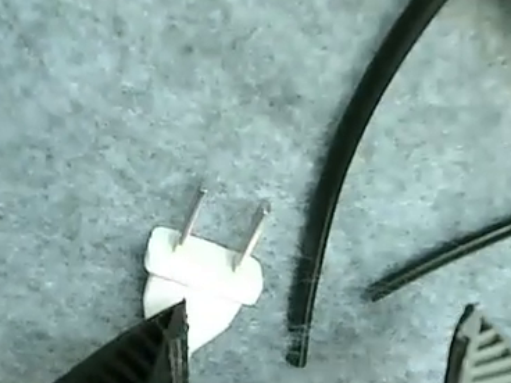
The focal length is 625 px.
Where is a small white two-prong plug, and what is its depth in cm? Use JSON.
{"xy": [203, 277], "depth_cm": 13.0}
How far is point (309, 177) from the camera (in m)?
0.124
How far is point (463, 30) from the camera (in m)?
0.112
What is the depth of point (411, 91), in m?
0.117
